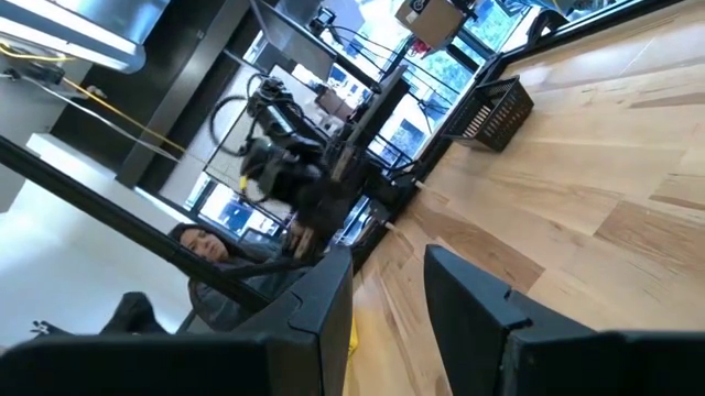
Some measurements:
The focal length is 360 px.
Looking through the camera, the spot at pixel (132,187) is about 310.3 cm away.
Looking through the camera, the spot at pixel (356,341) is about 57.0 cm away.
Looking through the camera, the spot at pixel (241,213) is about 329.5 cm away.
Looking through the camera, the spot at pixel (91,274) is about 304.7 cm away.
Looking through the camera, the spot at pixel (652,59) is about 36.8 cm away.
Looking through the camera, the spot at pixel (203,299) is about 136.1 cm away.
